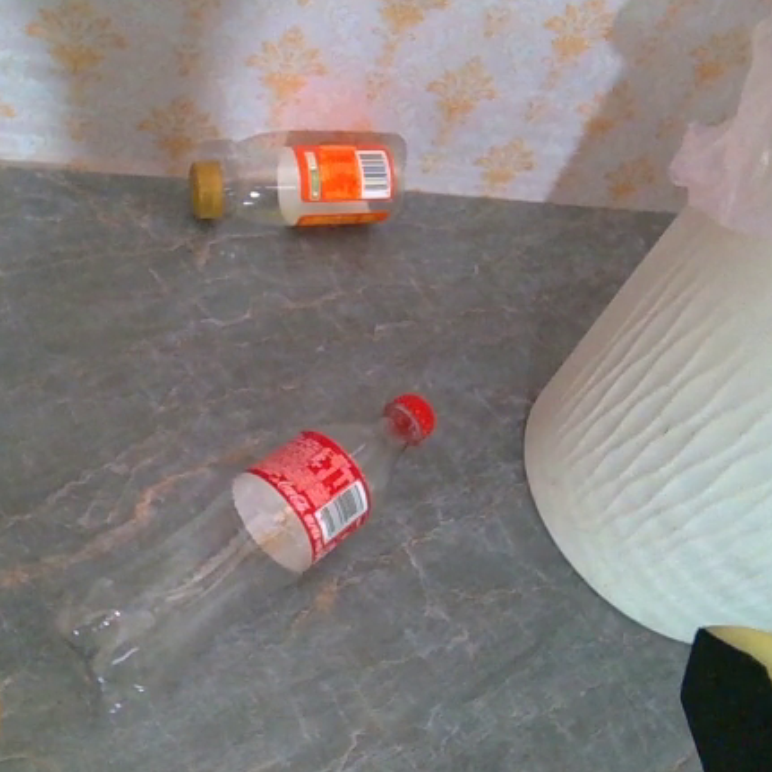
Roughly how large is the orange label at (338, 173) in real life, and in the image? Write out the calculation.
Physical size ≈ 7.1 cm
Opposite edges: (300, 173), (391, 173)
Size in the image = 391 − 300 = 91 px
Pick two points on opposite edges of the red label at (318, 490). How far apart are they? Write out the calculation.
Physical size ≈ 5.6 cm
Opposite edges: (286, 445), (349, 532)
Size in the image = √((349 − 286)² + (532 − 445)²) = 107 px
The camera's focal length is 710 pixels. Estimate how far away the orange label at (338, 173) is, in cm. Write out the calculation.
Depth = focal length × physical size / size in the image = 710 × 7.1 / 91 = 55.4 cm
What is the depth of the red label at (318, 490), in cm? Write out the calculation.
Depth = focal length × physical size / size in the image = 710 × 5.6 / 107 = 37.2 cm
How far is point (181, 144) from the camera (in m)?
0.536
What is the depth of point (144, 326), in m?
0.461
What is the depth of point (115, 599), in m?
0.360
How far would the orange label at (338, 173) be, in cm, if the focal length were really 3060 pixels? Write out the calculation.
Depth = focal length × physical size / size in the image = 3060 × 7.1 / 91 = 238.7 cm
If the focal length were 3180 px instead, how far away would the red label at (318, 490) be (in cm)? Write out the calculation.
Depth = focal length × physical size / size in the image = 3180 × 5.6 / 107 = 166.4 cm
